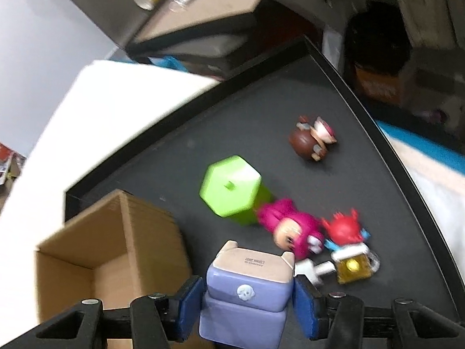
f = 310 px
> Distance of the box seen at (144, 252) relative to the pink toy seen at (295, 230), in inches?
5.0 in
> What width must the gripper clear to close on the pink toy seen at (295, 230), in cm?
3.6 cm
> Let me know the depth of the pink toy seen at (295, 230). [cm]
25.7 cm
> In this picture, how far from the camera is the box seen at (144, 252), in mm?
244 mm
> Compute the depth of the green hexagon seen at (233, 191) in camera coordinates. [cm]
27.3 cm
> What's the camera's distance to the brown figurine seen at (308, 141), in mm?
284 mm
